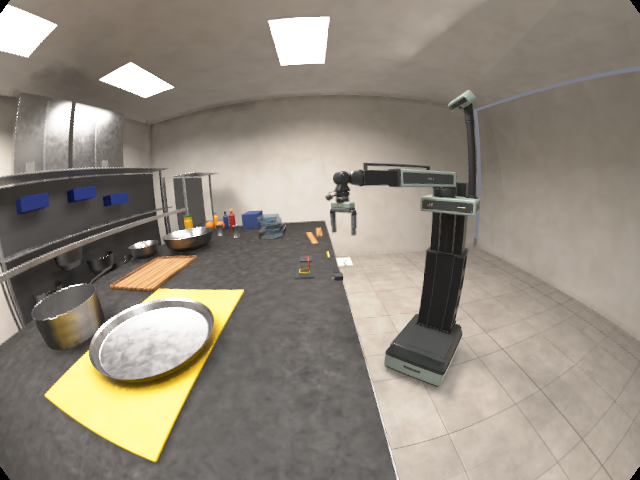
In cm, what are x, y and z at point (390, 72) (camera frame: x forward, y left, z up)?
(264.0, -99.2, 235.6)

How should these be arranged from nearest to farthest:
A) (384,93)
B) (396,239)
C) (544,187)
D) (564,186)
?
(564,186) → (544,187) → (384,93) → (396,239)

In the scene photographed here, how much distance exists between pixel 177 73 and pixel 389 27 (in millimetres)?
2489

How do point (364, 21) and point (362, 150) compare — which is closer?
point (364, 21)

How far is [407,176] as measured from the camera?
1140 mm

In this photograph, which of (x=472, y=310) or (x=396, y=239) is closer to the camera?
(x=472, y=310)

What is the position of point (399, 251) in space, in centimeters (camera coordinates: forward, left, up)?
(442.2, -154.8, -22.4)

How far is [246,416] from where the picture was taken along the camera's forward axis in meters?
0.486

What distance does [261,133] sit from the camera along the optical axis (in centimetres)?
380.0

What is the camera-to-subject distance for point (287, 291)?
123.6 centimetres

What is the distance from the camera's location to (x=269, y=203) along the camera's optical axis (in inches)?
162.19

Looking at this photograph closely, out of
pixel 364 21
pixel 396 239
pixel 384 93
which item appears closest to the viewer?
pixel 364 21

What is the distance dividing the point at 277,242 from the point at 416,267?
2.482 meters

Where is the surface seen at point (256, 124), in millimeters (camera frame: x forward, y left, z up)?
(3753, 1128, 2052)

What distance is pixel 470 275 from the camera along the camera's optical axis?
10.286 ft

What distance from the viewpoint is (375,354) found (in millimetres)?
1825

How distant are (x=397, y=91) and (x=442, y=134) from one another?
126.7cm

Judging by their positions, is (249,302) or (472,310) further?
(472,310)

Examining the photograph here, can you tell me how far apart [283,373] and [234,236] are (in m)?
2.119

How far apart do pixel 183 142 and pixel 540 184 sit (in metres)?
6.307

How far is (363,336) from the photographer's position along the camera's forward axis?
2.090 meters

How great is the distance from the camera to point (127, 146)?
3.014m

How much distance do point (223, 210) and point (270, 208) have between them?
90.7 centimetres
